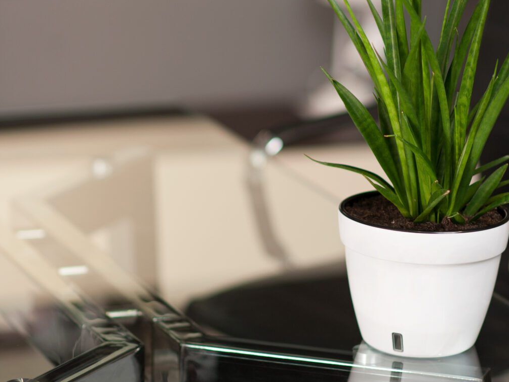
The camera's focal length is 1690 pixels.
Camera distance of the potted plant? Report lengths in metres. I'd estimate 1.62 m.
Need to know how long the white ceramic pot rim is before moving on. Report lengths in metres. About 0.16 m.
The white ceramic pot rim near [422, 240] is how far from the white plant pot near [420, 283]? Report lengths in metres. I get 0.04 m.
